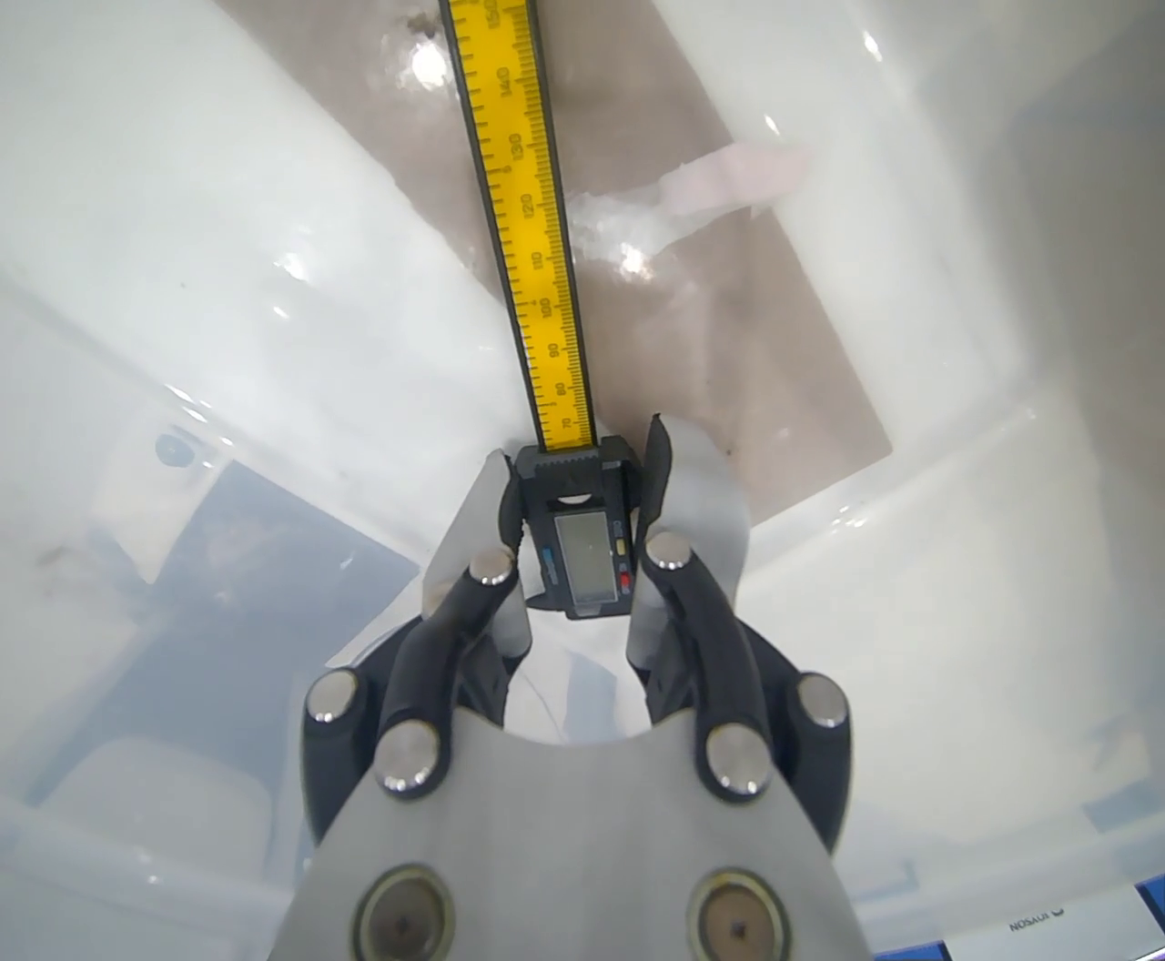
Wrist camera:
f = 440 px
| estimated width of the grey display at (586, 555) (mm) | 14 |
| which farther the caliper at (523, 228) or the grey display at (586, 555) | grey display |
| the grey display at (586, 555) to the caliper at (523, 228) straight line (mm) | 85 |
